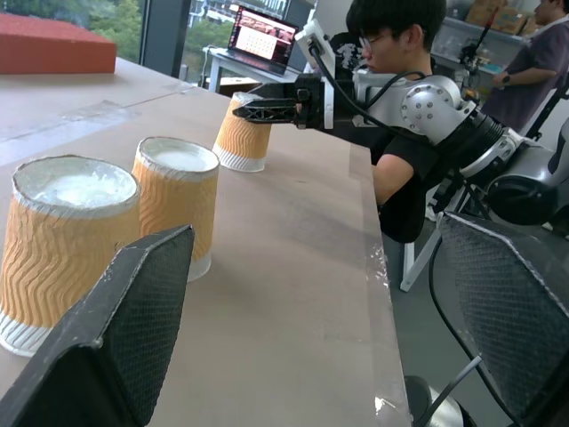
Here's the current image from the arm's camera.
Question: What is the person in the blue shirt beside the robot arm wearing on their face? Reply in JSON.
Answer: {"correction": "The person beside the robot arm wears a black shirt, not a blue one", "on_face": "glasses"}

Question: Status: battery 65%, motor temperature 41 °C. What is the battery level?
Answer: 65%

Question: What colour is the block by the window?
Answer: The block by the window is red.

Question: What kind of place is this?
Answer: It looks like an indoor lab or workshop with a table beside large windows.

Question: Give the depth of the seated person @ (391, 53) relative to the camera. Use cm. Spell it out.
Answer: eighty-three centimetres

Question: Is the surface at (319, 394) less than 13 centimetres out from the lens?
Answer: no

Question: How far apart, point to point, are the surface at (228, 153) and the seated person @ (391, 53), in cm? Spell it out.
Answer: sixty-one centimetres

Question: Check which of the surface at (513, 375) and the surface at (260, 310) is farther from the camera.
Answer: the surface at (260, 310)

